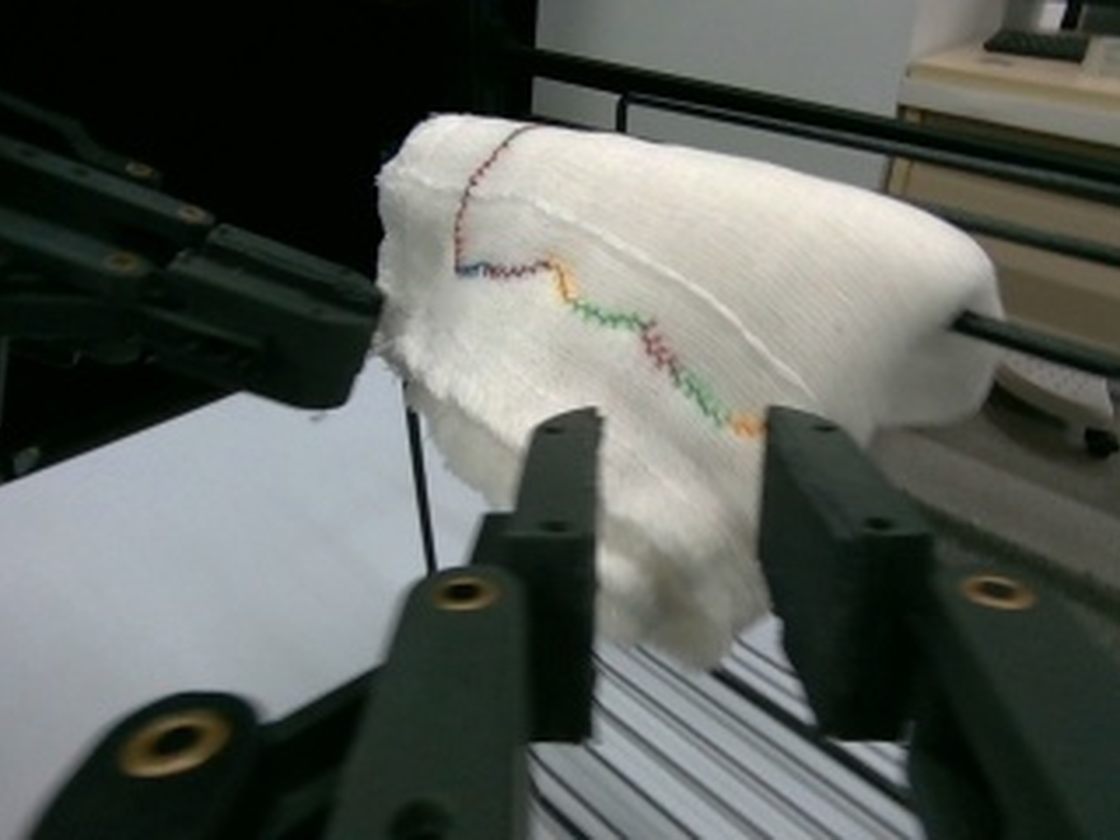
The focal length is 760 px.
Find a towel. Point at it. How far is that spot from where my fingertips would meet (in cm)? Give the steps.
Where the fingertips would meet: pixel (674, 463), depth ≈ 11.2 cm
Towel: pixel (680, 288), depth ≈ 13.9 cm
Forward = object depth - fingertip depth = 13.9 - 11.2 = 2.7 cm
Right of the fingertips ≈ 0.3 cm
Down from the fingertips ≈ -3.0 cm
Total distance = √(forward² + right² + down²) = √(2.7² + 0.3² + (-3.0)²) = 4.0 cm
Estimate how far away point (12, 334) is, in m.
0.135
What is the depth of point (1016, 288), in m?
1.283
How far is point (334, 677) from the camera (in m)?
0.374
